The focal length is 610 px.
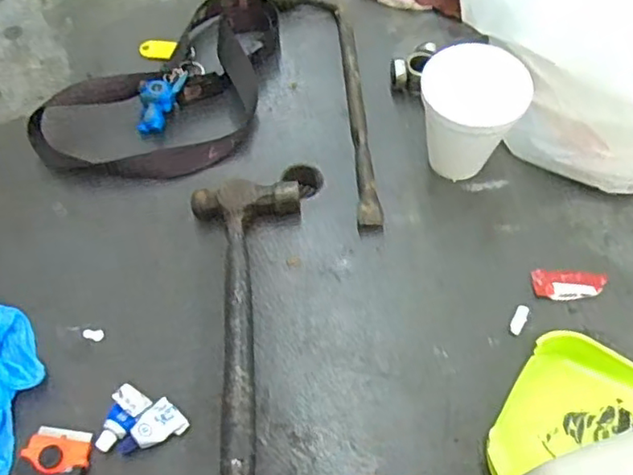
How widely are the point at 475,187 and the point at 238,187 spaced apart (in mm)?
201

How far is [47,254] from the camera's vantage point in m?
0.497

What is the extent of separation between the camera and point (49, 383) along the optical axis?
44.0cm

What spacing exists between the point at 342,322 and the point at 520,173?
0.666ft

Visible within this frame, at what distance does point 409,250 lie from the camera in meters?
0.493

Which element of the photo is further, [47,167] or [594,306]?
[47,167]

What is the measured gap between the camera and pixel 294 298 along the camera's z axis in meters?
0.476

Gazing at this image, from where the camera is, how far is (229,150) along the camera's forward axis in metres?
0.542

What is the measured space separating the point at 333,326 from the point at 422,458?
11.3 centimetres

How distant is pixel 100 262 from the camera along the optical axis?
1.626 feet

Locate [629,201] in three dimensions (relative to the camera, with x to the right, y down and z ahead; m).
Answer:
(0.257, -0.029, 0.505)

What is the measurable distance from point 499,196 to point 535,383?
0.164 meters

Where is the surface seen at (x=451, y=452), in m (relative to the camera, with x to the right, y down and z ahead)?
(0.091, 0.144, 0.412)

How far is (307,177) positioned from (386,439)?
8.89 inches

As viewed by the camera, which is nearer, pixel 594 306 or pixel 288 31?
pixel 594 306

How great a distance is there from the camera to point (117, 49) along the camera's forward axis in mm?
604

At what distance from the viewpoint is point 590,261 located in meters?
0.484

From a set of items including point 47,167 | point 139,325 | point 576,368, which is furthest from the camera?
point 47,167

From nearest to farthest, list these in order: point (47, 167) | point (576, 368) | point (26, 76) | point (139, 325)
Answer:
point (576, 368), point (139, 325), point (47, 167), point (26, 76)

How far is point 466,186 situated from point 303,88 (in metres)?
0.181

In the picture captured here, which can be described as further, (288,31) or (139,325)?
(288,31)

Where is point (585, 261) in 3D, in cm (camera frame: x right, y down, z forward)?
(21.2, 1.9, 48.5)

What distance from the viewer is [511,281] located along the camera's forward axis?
47.6cm
